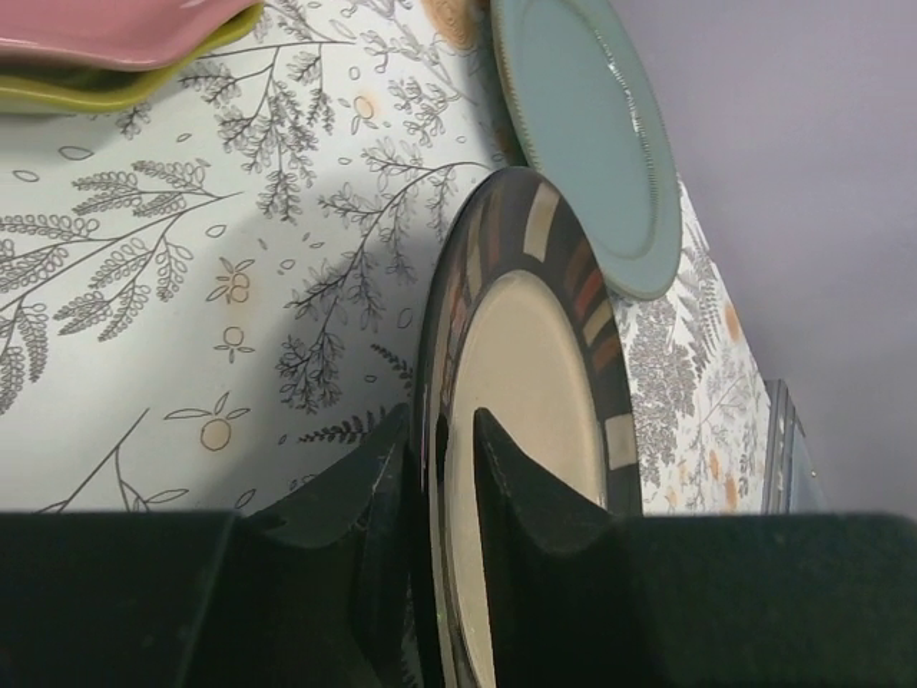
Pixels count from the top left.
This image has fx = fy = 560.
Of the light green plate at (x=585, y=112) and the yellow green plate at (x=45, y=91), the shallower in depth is the yellow green plate.
